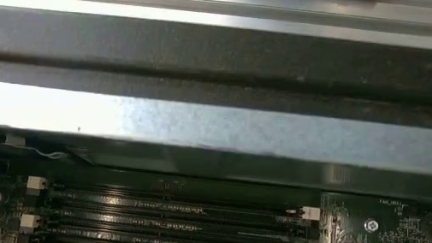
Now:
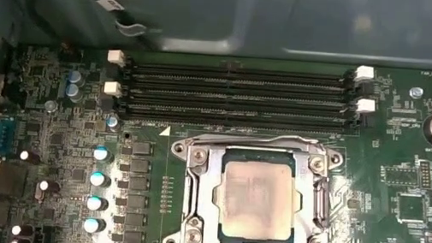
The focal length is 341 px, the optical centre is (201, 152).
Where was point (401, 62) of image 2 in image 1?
[357, 192]
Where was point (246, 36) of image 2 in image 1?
[180, 166]
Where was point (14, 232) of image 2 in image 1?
out of view
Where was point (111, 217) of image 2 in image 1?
out of view
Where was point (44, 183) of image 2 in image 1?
out of view
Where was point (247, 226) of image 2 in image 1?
out of view
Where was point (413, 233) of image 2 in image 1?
out of view
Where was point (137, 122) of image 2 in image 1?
out of view
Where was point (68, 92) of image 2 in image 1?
out of view
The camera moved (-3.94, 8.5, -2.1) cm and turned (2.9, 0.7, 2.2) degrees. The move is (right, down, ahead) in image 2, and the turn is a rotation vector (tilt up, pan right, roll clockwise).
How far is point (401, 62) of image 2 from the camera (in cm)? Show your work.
In image 1: (357, 192)
Lens distortion: small
Corrected for the turn = (357, 192) rotated by (-2.9, -0.7, -2.2) degrees = (355, 203)
Shift in y = 203 - 62 = 141 px
Pixels from centre = 203 - 152 = 51 px
Depth = (focal length * move down - pixels from centre * move ahead) / shift = (341 * 8.5 - 51 * (-2.1)) / 141 = (2898.5 - (-107.1)) / 141 = 3005.6 / 141 = 21.3 cm
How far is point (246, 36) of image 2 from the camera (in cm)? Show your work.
In image 1: (180, 166)
Lens distortion: small
Corrected for the turn = (180, 166) rotated by (-2.9, -0.7, -2.2) degrees = (177, 184)
Shift in y = 184 - 36 = 148 px
Pixels from centre = 184 - 152 = 32 px
Depth = (focal length * move down - pixels from centre * move ahead) / shift = (341 * 8.5 - 32 * (-2.1)) / 148 = (2898.5 - (-67.2)) / 148 = 2965.7 / 148 = 20.0 cm
